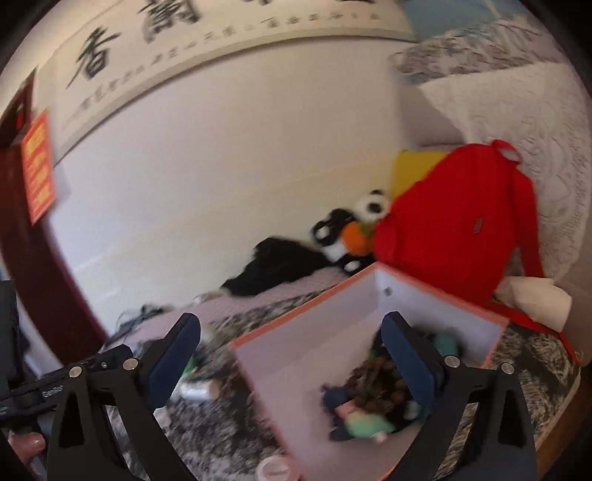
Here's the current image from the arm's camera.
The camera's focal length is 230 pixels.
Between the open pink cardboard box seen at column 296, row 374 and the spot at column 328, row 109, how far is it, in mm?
Just about 828mm.

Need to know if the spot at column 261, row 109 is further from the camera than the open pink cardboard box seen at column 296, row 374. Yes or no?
yes

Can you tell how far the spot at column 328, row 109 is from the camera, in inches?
27.9in.

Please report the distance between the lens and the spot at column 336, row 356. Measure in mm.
Depth: 428mm.

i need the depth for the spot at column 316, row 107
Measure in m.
The spot at column 316, row 107 sits about 0.702m away.

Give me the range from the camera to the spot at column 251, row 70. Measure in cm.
I'd say 61.8cm.

